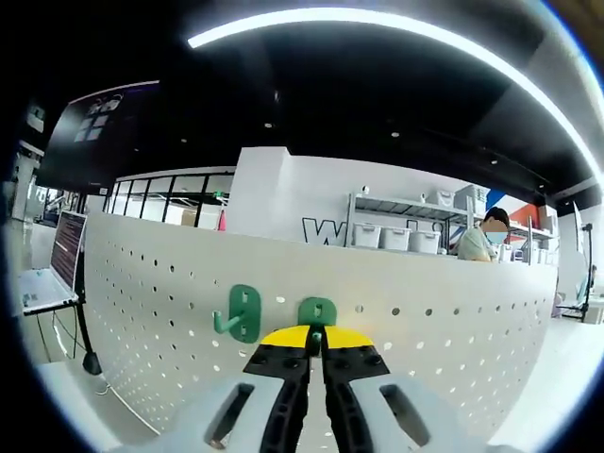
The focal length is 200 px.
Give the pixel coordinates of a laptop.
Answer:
(58, 275)

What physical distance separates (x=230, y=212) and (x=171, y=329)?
2.678 meters

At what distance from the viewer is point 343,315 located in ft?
0.390

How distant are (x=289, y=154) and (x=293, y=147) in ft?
0.422

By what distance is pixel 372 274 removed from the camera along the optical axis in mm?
120

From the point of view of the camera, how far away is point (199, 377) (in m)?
0.123

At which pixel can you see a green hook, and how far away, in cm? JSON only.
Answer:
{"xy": [317, 310], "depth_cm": 12.0}

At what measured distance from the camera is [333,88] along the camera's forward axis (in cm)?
173.7

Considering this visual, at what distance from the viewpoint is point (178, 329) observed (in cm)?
13.1

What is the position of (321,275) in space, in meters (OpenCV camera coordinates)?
(0.006, 0.027, 0.124)

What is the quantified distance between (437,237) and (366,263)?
7.359 ft

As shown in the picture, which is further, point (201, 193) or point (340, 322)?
point (201, 193)

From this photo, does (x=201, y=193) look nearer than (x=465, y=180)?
No

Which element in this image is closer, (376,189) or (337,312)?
(337,312)

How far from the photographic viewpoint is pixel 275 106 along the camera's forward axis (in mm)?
2074

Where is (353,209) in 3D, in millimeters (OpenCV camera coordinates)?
(424, -228, 2019)

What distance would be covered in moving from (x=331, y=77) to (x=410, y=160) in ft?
5.373

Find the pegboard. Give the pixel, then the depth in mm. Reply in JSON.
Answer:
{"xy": [453, 330], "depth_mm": 108}

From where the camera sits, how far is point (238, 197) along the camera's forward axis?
2618 millimetres

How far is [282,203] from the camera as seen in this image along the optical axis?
8.737ft
